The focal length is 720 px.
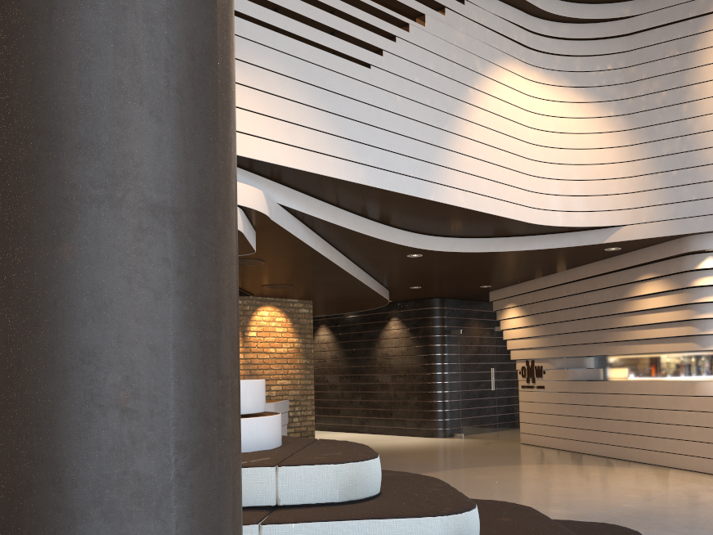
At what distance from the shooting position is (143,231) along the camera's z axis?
2.85 feet

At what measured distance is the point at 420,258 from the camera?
9144mm

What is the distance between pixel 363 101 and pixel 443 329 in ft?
26.5

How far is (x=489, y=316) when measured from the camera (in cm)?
1331

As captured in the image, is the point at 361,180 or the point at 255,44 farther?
the point at 361,180

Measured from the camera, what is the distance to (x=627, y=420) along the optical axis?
31.4 feet

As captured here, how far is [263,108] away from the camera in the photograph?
221 inches

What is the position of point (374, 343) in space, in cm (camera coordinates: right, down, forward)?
(37, 157, 1492)

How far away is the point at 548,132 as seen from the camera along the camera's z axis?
8342 millimetres

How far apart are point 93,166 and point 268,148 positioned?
4.82 meters

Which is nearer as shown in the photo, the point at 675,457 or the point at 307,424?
the point at 675,457

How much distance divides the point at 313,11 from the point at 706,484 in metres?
6.13

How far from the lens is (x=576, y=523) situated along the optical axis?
13.3ft

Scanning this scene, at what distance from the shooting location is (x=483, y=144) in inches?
298

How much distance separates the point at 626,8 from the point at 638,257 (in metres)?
2.83

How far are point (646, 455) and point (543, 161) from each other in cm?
411

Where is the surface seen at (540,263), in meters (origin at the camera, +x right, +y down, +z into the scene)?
(2.51, -0.04, 9.85)

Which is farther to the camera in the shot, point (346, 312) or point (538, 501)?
point (346, 312)

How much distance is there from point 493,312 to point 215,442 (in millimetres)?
12644

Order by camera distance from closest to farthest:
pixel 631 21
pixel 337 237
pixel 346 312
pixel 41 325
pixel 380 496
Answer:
pixel 41 325 → pixel 380 496 → pixel 337 237 → pixel 631 21 → pixel 346 312

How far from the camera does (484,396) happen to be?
13217 mm

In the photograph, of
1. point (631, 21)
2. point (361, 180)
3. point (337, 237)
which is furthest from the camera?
point (631, 21)

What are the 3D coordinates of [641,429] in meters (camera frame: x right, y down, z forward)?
(3.76, 2.12, 9.30)
